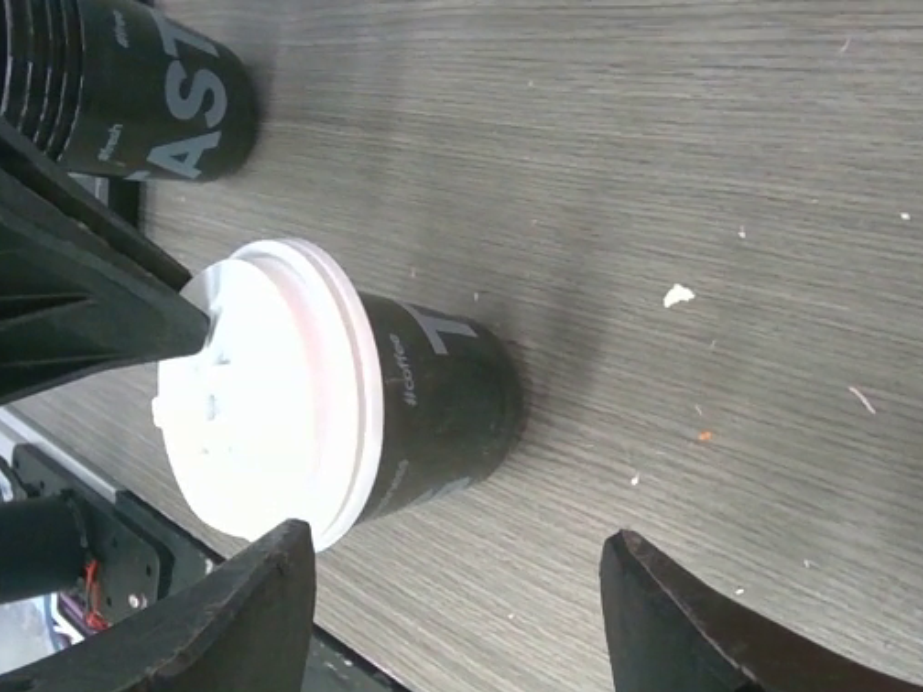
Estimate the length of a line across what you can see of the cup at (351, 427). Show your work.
True size ≈ 9.7 cm
Edges: (198, 354), (467, 484)
Size in the image = √((467 − 198)² + (484 − 354)²) = 299 px
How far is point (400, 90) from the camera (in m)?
0.322
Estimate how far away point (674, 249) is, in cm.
25.5
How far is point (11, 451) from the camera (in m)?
0.565
